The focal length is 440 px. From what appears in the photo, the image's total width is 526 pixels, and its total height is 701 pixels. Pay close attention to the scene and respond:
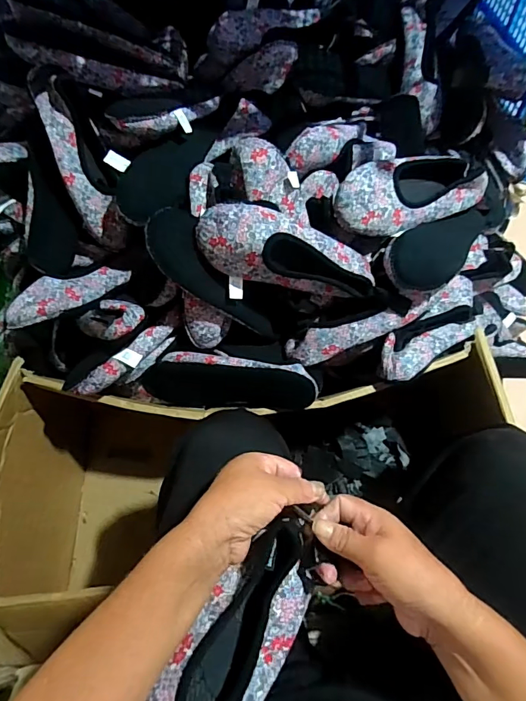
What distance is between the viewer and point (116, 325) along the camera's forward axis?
1.904ft

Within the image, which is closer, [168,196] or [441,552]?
[441,552]

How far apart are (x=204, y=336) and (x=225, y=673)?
0.409m

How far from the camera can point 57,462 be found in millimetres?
774

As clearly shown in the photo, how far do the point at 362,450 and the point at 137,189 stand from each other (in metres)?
0.573

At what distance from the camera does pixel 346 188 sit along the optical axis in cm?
61.7

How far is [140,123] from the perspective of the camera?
613 mm

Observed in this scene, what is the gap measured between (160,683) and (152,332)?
1.361ft

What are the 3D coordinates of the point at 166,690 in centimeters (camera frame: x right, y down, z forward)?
(-7.3, 25.7, 33.1)

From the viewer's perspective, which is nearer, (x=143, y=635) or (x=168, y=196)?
(x=143, y=635)

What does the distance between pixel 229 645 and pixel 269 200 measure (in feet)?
1.660

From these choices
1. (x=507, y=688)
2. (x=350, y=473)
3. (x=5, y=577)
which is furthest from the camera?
(x=350, y=473)

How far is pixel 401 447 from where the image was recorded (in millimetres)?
808

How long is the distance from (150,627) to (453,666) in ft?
0.747

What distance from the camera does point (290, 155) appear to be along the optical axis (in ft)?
2.015

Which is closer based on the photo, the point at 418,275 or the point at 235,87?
the point at 418,275

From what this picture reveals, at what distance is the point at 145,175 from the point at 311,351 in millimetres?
353

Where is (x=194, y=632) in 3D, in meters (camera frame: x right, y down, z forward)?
(-0.056, 0.230, 0.358)

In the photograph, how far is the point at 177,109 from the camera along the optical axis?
0.650 m

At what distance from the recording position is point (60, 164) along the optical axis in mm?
624

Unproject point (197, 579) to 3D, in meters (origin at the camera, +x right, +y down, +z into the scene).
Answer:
(-0.049, 0.174, 0.333)

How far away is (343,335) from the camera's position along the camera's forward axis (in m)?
0.644

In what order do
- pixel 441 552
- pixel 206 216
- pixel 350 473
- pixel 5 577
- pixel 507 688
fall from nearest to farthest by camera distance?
pixel 507 688 < pixel 441 552 < pixel 206 216 < pixel 5 577 < pixel 350 473
